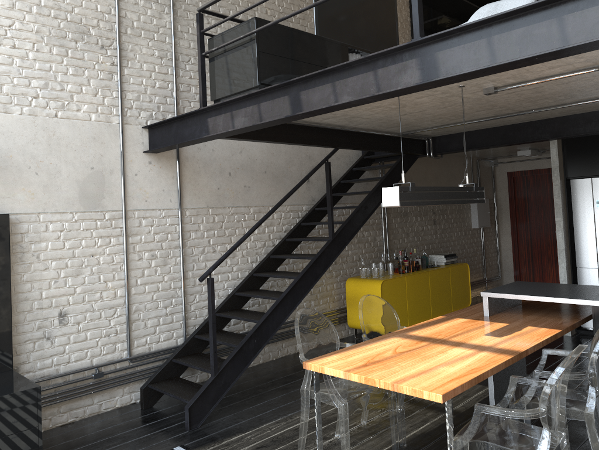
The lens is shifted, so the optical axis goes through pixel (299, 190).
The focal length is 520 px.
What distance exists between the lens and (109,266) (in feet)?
14.9

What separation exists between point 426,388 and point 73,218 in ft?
10.5

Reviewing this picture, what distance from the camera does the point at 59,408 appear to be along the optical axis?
13.8ft

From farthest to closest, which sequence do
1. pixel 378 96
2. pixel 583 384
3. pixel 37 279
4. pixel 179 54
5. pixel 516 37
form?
pixel 179 54 > pixel 583 384 > pixel 37 279 > pixel 378 96 > pixel 516 37

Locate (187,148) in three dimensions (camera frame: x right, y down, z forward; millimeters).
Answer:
(-1122, -428, 5187)

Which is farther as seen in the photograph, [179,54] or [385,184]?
[385,184]

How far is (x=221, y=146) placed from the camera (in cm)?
548

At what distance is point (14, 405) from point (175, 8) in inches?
148

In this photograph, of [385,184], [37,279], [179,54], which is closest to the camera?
[37,279]

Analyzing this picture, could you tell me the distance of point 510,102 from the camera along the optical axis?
4.46 m

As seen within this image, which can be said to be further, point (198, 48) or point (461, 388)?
point (198, 48)

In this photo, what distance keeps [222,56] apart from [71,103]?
1.41 m

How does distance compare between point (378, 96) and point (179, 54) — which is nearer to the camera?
point (378, 96)

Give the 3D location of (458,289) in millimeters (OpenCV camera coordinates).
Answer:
(2291, 1410, 7468)

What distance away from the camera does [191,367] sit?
444 centimetres

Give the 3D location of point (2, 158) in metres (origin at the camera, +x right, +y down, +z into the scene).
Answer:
(-2.30, -0.25, 4.01)

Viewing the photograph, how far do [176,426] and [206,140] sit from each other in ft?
7.48

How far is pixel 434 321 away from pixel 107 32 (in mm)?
3757

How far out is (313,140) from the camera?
4974 mm

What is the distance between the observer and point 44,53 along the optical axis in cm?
429

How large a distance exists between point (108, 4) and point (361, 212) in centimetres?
321

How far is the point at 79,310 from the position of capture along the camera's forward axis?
4.34m

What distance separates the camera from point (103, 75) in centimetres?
462
